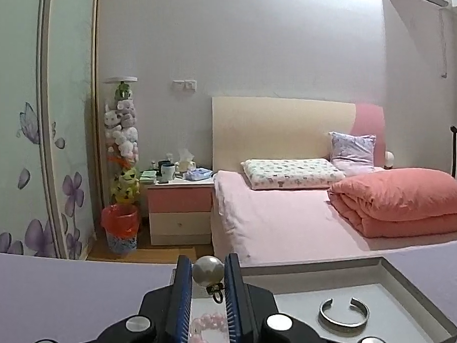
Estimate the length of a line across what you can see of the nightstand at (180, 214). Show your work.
Actual span ≈ 46.4 cm
Edge pixels: (179, 178), (181, 244)
Span in pixels = √((181 - 179)² + (244 - 178)²) = 66 px
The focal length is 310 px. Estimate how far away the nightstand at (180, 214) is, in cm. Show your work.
Distance from the camera = focal length × actual span / span in pixels = 310 × 46.4 / 66 = 217.9 cm
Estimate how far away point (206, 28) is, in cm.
208.9
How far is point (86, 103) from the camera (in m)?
1.985
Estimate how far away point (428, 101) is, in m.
2.288
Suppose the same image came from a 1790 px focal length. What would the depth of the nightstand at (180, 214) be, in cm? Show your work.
Distance from the camera = focal length × actual span / span in pixels = 1790 × 46.4 / 66 = 1258.4 cm
